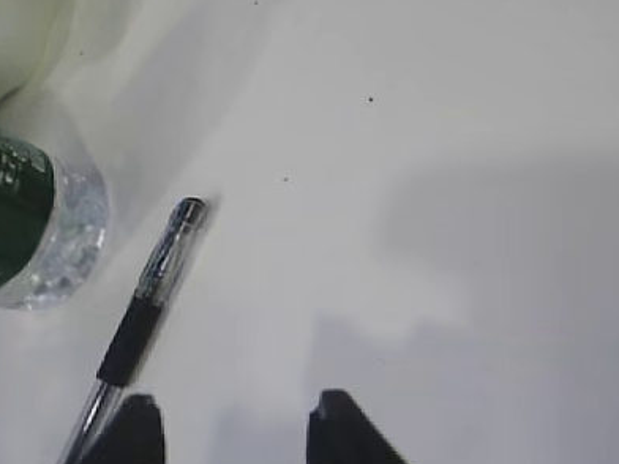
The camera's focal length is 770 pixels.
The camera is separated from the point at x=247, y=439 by 8.8 in.
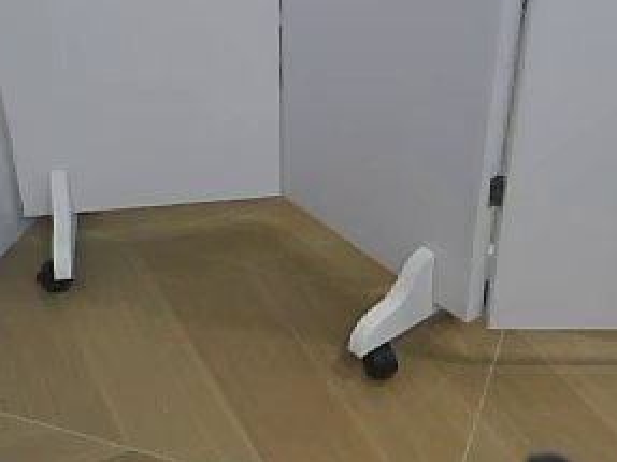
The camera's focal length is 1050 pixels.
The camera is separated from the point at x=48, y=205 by 63.0 in.
